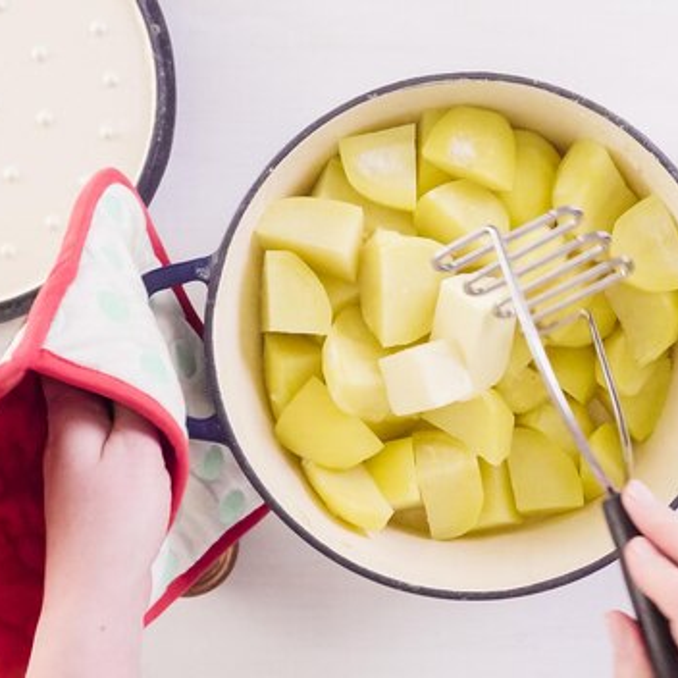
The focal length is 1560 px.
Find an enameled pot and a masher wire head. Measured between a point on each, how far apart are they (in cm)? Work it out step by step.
Enameled pot: pixel (546, 536), depth ≈ 72.1 cm
Masher wire head: pixel (547, 297), depth ≈ 67.3 cm
Gap in the image plane ≈ 10.9 cm
Depth gap = 72.1 - 67.3 = 4.8 cm
Distance = √(gap in the image plane² + depth gap²) = √(10.9² + 4.8²) = 11.9 cm
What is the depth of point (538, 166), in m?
0.727
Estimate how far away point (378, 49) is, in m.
0.779
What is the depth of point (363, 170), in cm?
70.2
